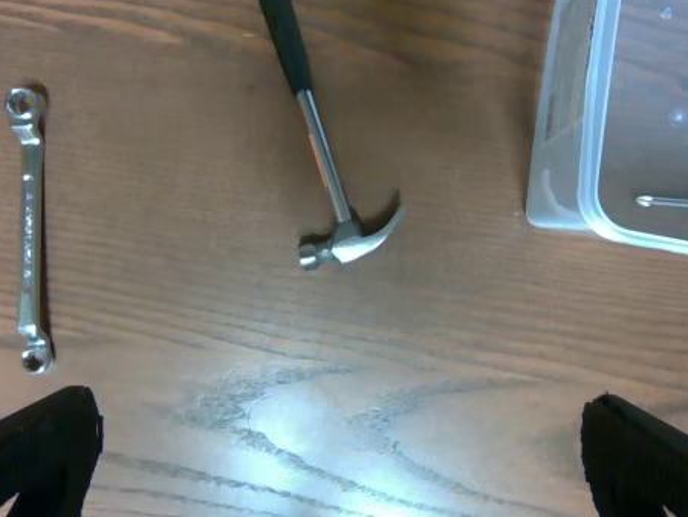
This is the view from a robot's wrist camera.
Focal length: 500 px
Q1. Check whether the end effector's approach axis comes within 30 millimeters of the hammer. (yes/no)
A1. No.

Q2. From the jaws, how far left or right is the wrench near (25,103)?
A2. Left by 189 millimeters.

Q3. Suppose you drive the end effector forward by 100 millimeters. Would you still come up short of the hammer? (yes/no)
A3. Yes.

Q4. In gripper-forward terms, how far away is the wrench near (25,103) from the tips?
A4. About 228 millimeters.

Q5. Looking through the wrist camera, do I go up or down to face the wrench near (25,103) head-on?
A5. Up.

